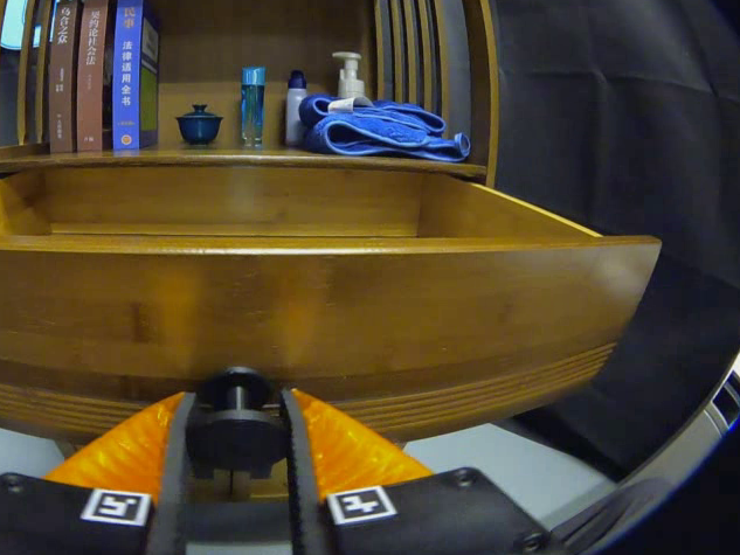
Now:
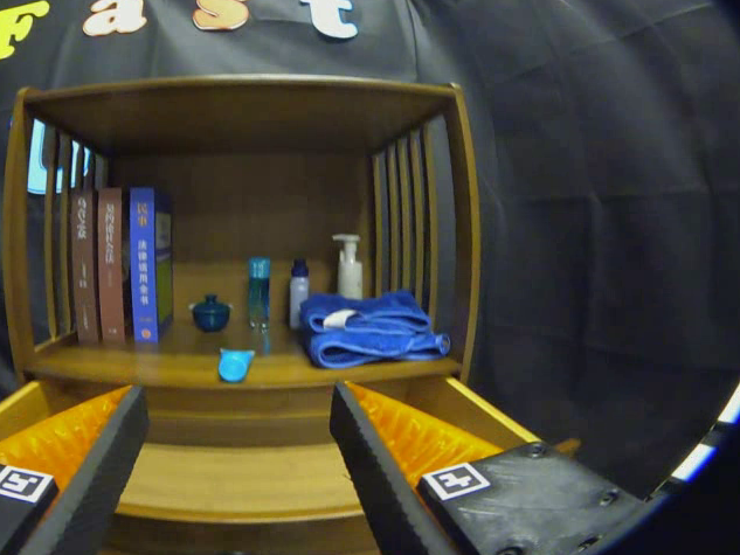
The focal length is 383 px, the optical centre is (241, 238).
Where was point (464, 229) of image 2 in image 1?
[473, 59]
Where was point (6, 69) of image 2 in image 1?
out of view
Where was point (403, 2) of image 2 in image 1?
out of view
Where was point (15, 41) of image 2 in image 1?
out of view
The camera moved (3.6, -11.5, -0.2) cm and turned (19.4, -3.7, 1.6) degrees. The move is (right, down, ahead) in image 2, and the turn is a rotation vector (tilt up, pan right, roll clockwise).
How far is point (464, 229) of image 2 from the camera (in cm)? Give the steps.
Same point in image 1: (473, 59)
Lens distortion: too large to triangulate
Depth ≈ 39.1 cm
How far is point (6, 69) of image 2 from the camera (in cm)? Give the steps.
Same point in image 1: out of view, so can't triangulate
Depth ≈ 110.3 cm
